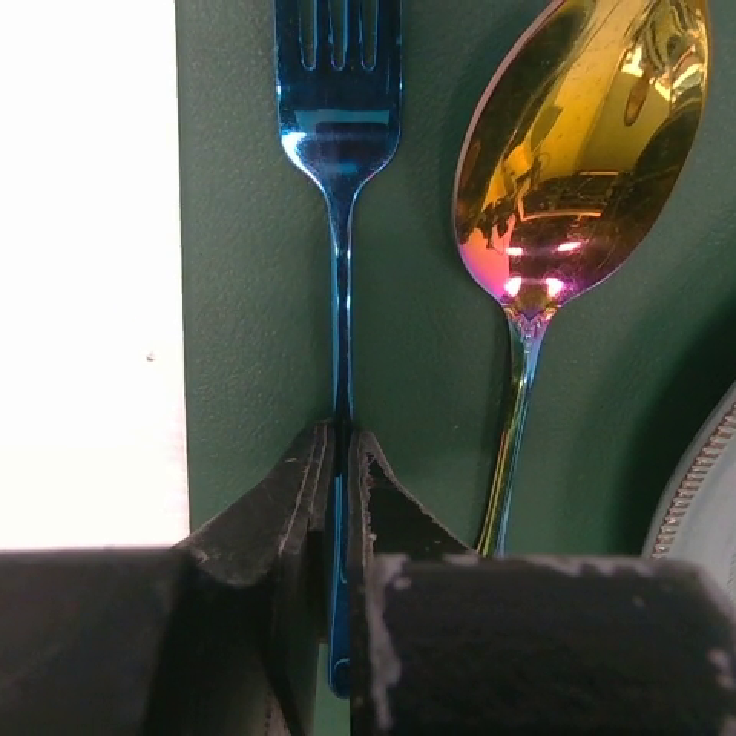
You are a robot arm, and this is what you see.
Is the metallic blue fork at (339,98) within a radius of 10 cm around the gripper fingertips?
yes

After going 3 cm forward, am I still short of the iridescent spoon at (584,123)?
no

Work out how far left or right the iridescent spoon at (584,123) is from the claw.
Lining my fingers up with the iridescent spoon at (584,123) takes a sideways move of 4.1 cm right.

